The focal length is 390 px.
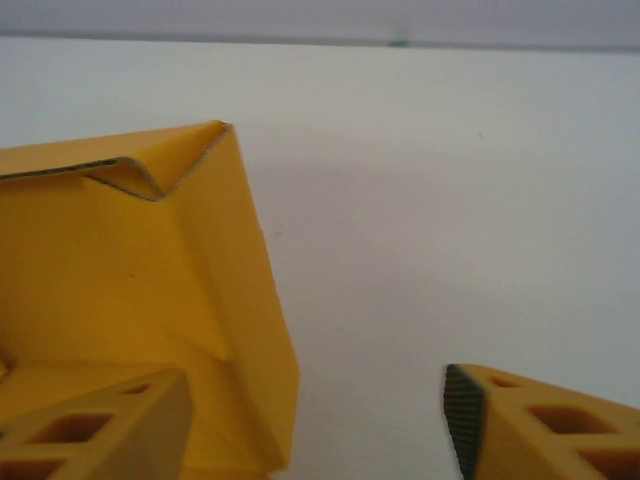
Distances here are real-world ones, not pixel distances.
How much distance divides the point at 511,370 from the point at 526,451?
0.498 ft

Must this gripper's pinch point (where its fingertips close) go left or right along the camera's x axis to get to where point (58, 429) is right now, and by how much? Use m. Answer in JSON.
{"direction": "left", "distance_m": 0.048}

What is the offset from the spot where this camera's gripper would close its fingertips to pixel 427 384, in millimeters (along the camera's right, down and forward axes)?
(52, 38, 103)

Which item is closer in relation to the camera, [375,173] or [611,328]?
[611,328]

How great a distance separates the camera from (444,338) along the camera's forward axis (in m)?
0.21

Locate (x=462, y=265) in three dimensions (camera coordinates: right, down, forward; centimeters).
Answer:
(8.4, 1.6, 23.3)

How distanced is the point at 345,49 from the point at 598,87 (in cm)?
22.3

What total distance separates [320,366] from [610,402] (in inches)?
5.97

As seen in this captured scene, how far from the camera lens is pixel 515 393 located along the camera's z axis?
74mm

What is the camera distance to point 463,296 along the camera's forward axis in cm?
22.2

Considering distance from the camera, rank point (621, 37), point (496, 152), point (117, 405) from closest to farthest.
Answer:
point (117, 405)
point (496, 152)
point (621, 37)

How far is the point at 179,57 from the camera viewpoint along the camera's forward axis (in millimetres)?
411

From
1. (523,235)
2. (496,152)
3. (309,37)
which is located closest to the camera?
(523,235)

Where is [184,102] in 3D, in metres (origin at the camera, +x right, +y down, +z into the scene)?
(-0.128, -0.127, 0.362)

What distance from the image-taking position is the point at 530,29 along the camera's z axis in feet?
1.17

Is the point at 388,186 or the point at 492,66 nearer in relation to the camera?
the point at 388,186

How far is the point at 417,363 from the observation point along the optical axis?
20.3 cm

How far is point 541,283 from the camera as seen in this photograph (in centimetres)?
22.1

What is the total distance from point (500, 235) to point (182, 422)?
214mm

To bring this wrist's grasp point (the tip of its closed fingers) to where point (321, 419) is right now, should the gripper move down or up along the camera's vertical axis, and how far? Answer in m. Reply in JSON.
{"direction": "down", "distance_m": 0.054}

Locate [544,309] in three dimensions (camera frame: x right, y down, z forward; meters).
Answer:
(0.122, 0.038, 0.212)

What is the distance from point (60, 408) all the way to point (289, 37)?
0.45 metres

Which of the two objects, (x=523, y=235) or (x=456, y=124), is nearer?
(x=523, y=235)

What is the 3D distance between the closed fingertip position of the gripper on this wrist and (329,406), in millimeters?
113

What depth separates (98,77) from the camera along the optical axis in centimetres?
40.6

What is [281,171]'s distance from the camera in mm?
296

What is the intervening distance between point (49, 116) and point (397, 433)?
412 millimetres
